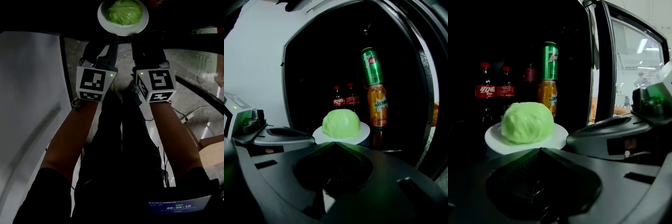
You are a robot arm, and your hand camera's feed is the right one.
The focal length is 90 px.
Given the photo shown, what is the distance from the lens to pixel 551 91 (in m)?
0.249

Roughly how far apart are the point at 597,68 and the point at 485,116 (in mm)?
340

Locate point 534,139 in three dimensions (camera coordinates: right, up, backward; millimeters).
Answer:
(-38, -42, -139)

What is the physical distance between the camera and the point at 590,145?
122 millimetres

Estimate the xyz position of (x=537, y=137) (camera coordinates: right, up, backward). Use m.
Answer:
(-0.033, -0.041, -0.143)

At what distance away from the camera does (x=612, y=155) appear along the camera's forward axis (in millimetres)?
114

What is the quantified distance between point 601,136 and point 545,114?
0.277 ft

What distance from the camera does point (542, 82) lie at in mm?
243

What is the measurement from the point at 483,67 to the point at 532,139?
0.701 feet

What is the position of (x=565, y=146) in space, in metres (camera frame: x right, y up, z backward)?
(0.009, -0.055, -0.149)

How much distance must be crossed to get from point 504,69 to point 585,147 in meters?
0.272

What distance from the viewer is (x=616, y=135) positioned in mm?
108

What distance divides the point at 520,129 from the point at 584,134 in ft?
0.289

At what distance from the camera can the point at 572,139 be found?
135 mm

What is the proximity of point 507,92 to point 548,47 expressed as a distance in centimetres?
16.9

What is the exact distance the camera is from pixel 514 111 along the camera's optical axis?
0.133m

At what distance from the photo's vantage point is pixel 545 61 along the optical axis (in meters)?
0.226

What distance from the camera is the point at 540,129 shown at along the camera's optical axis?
0.471 feet
